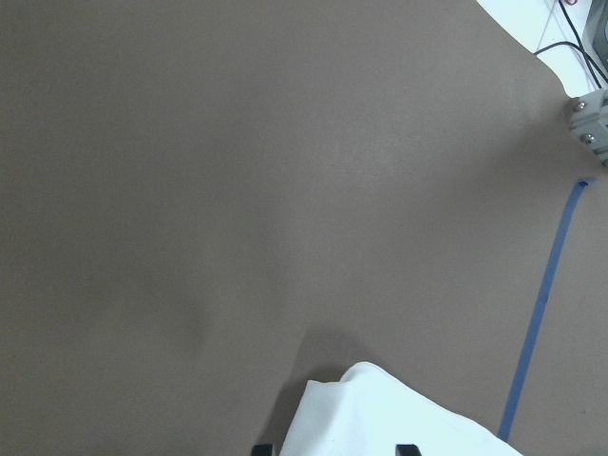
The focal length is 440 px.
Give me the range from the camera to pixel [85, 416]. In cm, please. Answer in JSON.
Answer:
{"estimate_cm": 17.8}
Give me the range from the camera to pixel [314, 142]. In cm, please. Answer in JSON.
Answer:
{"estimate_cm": 24.4}
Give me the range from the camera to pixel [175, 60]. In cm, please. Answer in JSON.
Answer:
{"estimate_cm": 21.5}
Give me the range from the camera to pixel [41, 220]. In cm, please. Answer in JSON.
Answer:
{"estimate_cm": 18.0}
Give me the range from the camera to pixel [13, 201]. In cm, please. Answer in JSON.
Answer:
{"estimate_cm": 17.7}
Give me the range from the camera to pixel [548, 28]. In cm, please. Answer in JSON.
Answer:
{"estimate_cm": 53.2}
